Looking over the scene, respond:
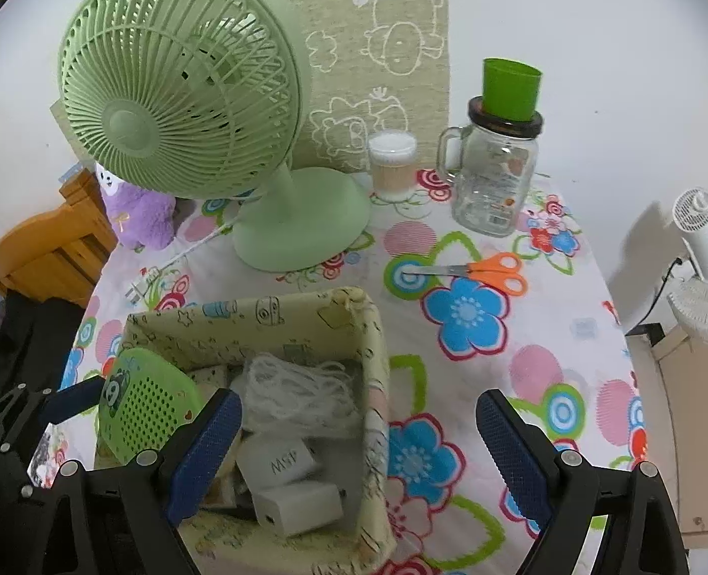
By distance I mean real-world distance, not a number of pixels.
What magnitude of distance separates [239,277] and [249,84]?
0.765 feet

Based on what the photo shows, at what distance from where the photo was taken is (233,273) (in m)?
0.341

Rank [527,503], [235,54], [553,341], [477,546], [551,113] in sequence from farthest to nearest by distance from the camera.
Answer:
[551,113] > [553,341] > [477,546] > [235,54] > [527,503]

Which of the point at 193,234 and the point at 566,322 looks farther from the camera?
the point at 193,234

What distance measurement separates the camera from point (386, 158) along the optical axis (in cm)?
32.2

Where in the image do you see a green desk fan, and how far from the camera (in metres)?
[184,113], 0.138 metres

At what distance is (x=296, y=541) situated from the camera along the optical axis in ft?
0.433

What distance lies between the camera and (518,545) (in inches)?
5.81

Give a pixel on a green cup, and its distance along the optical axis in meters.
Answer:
[511, 91], 0.192 meters

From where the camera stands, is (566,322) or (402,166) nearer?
(566,322)

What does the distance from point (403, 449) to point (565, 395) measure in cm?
14.8

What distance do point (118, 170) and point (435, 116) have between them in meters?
0.357

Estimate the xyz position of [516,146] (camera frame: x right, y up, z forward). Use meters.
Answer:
(0.141, 0.127, 0.226)

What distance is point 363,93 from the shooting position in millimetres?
329

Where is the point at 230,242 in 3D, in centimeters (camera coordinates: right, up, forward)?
(-15.8, 5.9, 37.2)

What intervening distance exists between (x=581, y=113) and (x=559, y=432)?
415 millimetres

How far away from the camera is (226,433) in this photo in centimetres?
9.2

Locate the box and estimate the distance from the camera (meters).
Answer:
(360, 315), 0.175 meters

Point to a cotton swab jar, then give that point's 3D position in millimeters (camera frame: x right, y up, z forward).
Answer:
(392, 166), at (42, 137, 328)

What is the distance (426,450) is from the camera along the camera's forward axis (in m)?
0.208

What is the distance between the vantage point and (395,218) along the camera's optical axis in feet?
1.155
